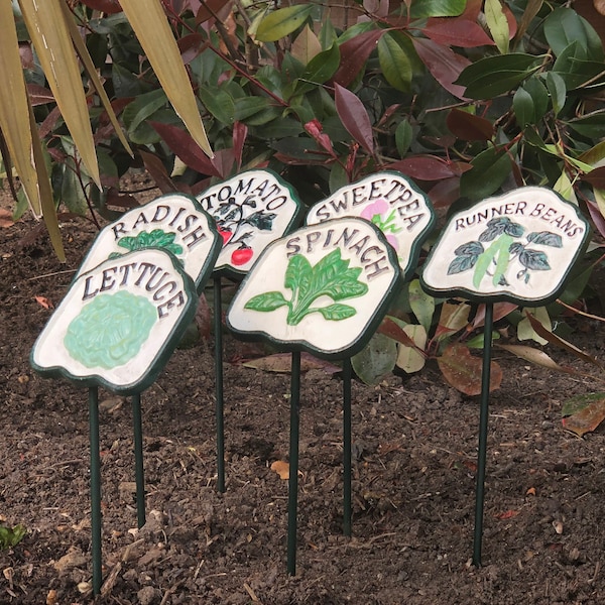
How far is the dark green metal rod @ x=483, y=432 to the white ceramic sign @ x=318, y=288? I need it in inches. 5.6 inches
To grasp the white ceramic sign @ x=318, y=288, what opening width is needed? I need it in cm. 10.0 centimetres
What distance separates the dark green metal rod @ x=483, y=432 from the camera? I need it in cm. 77.1 centimetres
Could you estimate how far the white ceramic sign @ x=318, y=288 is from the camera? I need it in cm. 71.4 centimetres
